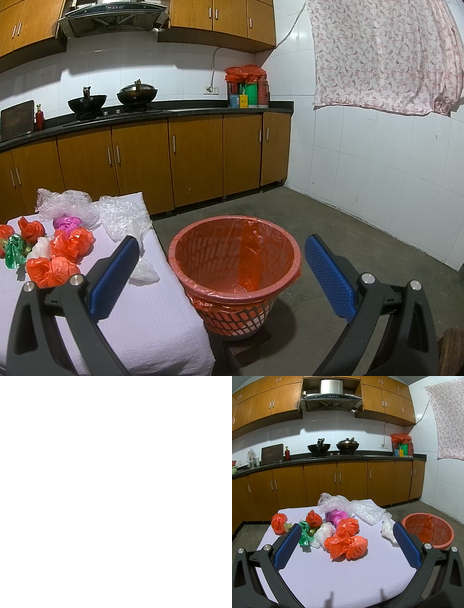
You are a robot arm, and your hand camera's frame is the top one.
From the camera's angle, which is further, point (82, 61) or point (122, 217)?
point (82, 61)

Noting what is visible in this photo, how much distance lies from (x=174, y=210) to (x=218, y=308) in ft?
4.349

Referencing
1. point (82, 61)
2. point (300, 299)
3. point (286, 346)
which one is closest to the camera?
point (286, 346)

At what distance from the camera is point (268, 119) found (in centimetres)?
163.4

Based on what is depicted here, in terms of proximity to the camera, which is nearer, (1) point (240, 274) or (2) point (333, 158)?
(1) point (240, 274)

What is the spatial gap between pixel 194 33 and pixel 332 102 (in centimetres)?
130.3

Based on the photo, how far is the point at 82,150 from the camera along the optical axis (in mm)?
960

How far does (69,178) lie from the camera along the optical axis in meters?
0.955

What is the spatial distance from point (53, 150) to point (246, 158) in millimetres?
1461

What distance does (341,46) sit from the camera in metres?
1.136

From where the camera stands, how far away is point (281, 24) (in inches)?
59.03

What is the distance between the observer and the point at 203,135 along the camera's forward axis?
1.386 metres

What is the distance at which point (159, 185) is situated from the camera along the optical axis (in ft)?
4.335

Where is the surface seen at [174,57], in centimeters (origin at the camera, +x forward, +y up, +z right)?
(153.6, 123.3, -52.9)

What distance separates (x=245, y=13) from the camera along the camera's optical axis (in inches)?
53.28

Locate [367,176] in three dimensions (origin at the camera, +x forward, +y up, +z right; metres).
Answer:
(1.263, 0.081, 1.030)

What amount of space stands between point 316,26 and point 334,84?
0.598 metres

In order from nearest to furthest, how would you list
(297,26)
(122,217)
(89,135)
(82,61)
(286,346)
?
(122,217)
(286,346)
(89,135)
(82,61)
(297,26)

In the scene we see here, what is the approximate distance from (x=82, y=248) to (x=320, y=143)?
1.735 meters

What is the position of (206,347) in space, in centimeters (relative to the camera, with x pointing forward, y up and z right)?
(22.7, -23.9, -3.5)

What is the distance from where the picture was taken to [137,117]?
1.080 m

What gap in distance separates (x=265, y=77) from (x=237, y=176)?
1.164 m

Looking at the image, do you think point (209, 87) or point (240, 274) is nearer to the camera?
point (240, 274)
